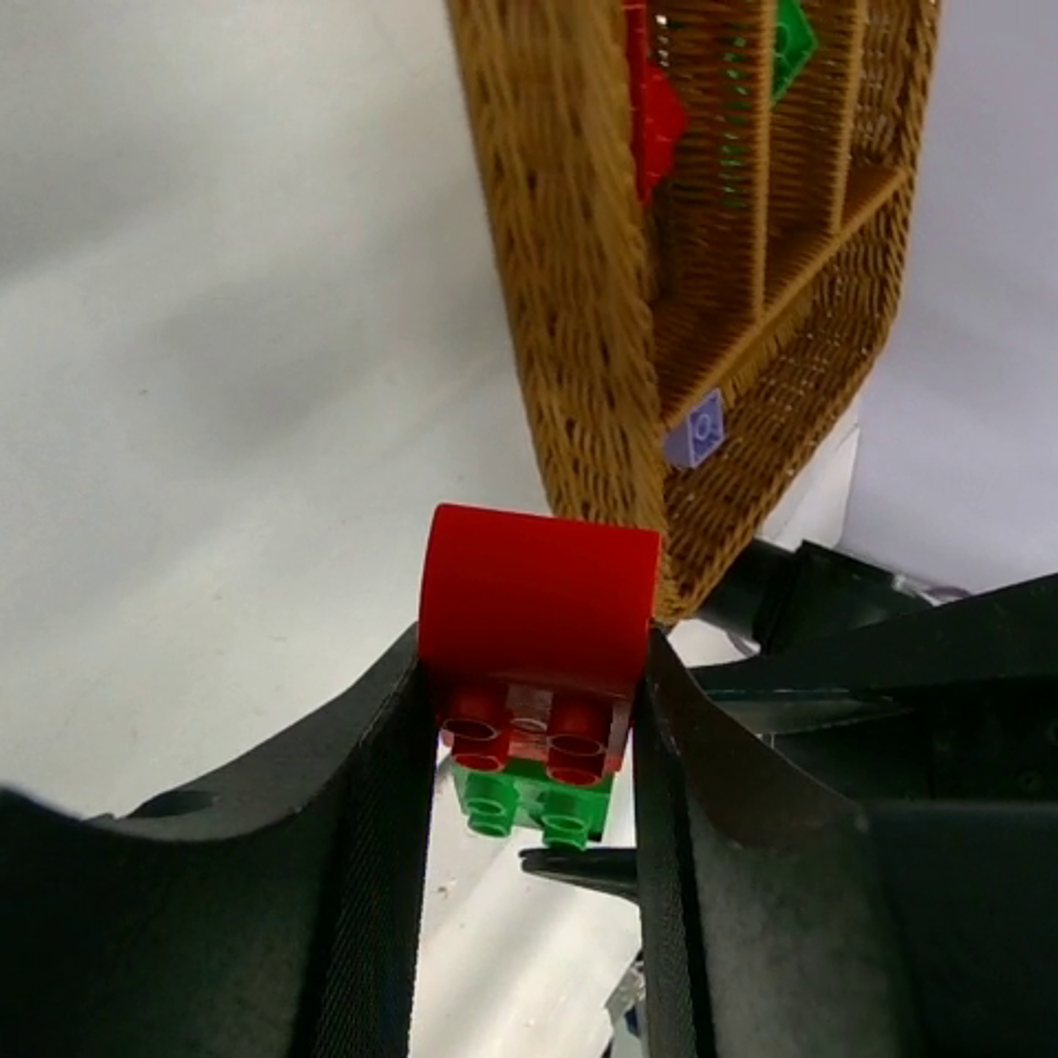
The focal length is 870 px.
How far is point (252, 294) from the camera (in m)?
0.24
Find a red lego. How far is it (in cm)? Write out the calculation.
Position in the image: (534, 605)
Edges: (420, 632), (643, 662)
Size in pixels = √((643 - 420)² + (662 - 632)²) = 225 px
True size ≈ 3.0 cm
Depth = focal length × true size / size in pixels = 870 × 3.0 / 225 = 11.6 cm
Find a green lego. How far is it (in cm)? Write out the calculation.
Position in the image: (503, 799)
Edges: (458, 790), (606, 813)
Size in pixels = √((606 - 458)² + (813 - 790)²) = 150 px
True size ≈ 2.9 cm
Depth = focal length × true size / size in pixels = 870 × 2.9 / 150 = 16.8 cm
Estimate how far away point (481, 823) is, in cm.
17.1
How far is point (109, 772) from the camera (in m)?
0.26
